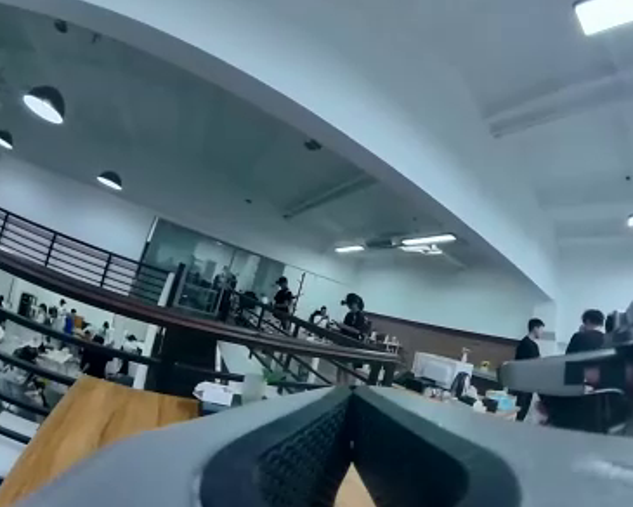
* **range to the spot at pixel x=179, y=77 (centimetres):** 314
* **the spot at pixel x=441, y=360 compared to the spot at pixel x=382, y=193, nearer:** spot at pixel x=441, y=360
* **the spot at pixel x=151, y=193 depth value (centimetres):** 523
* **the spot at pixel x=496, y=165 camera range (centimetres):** 239
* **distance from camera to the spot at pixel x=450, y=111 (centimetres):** 203
